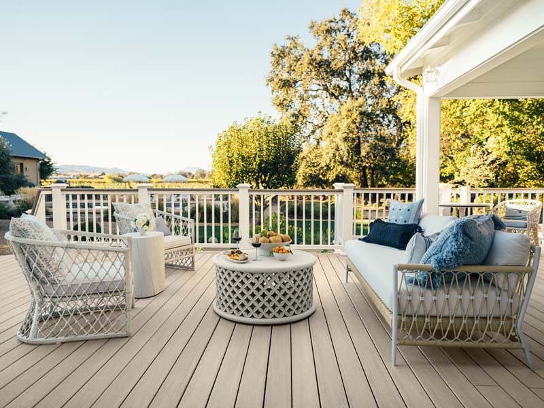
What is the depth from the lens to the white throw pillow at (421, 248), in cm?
255.3
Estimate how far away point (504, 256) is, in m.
2.36
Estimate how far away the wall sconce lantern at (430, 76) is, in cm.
476.6
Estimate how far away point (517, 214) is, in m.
6.07
